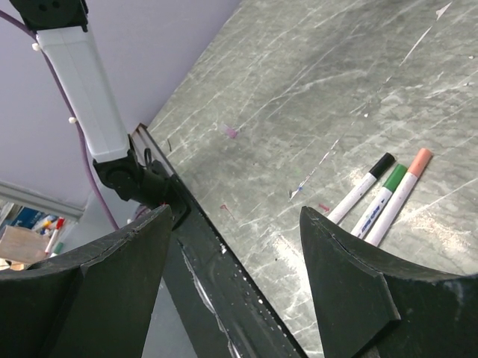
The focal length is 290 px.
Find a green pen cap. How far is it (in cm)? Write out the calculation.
Location: (392, 182)
Endpoints: (388, 188), (403, 165)
Apparent size = √((403 - 388)² + (188 - 165)²) = 27 px
True size ≈ 3.0 cm
Depth = focal length × true size / apparent size = 290 × 3.0 / 27 = 32.2 cm
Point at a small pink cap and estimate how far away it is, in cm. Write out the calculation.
Location: (423, 156)
Endpoints: (413, 174), (427, 149)
Apparent size = √((427 - 413)² + (174 - 149)²) = 29 px
True size ≈ 3.0 cm
Depth = focal length × true size / apparent size = 290 × 3.0 / 29 = 30.0 cm
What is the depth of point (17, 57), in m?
0.590
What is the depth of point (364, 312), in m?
0.069
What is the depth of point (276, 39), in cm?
56.2
